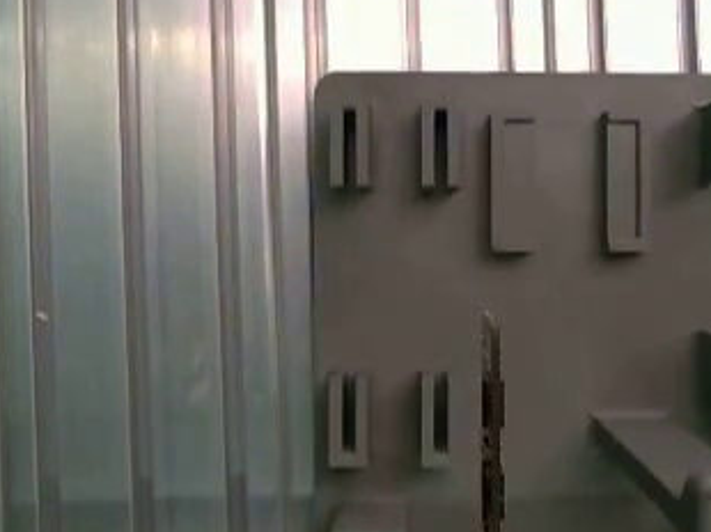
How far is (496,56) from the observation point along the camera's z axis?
378 mm

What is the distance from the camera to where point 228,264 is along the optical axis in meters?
0.39

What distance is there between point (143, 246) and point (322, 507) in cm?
13.2

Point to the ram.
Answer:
(491, 434)

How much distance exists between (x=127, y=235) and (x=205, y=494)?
0.372 ft

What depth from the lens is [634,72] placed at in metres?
0.37

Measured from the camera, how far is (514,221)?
0.36 meters

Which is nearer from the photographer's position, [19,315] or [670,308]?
[670,308]

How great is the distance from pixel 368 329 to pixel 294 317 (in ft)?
0.10

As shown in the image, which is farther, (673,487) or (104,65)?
(104,65)

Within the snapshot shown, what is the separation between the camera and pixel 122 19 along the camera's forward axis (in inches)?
15.34

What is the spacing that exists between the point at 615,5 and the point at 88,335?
263mm

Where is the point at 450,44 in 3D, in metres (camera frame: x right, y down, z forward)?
(0.041, -0.094, 0.379)

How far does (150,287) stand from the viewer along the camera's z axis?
390 mm

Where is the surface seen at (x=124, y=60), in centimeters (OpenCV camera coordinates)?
(-9.7, -8.7, 38.9)

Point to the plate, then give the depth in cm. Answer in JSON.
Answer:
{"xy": [618, 365], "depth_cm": 37.1}

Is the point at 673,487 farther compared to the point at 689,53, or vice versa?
the point at 689,53

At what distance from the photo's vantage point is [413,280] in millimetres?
376

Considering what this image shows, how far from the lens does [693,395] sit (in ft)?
1.21
